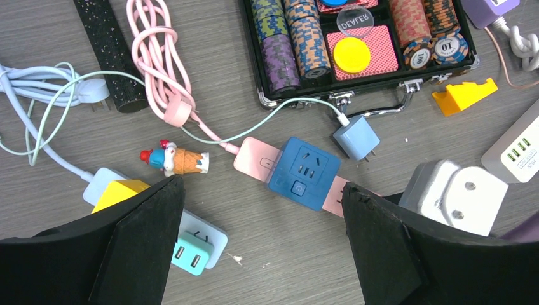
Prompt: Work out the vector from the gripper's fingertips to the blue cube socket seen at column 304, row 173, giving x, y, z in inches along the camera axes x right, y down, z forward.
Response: (1.5, 0.1, 5.1)

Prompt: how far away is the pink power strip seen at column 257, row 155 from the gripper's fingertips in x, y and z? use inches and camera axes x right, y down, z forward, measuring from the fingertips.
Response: (-0.5, -0.6, 7.3)

